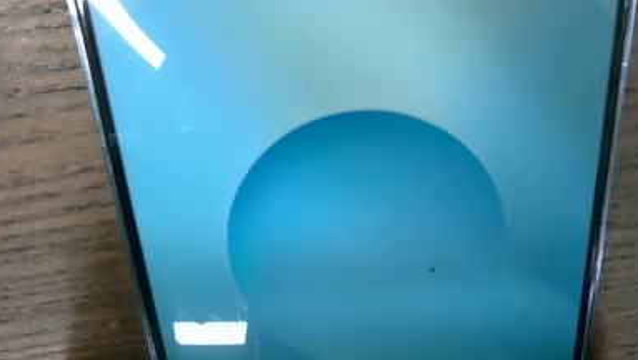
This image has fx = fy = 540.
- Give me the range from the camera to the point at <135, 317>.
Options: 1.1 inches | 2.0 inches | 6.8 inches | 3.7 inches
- 3.7 inches
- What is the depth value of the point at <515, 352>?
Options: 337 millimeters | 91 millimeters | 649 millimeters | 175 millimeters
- 91 millimeters
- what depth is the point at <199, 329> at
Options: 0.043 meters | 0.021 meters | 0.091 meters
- 0.091 meters
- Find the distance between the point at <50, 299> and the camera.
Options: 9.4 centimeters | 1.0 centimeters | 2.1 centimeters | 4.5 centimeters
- 9.4 centimeters
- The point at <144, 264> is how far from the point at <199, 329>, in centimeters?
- 1.4 centimeters.
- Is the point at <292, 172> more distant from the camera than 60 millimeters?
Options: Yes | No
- Yes
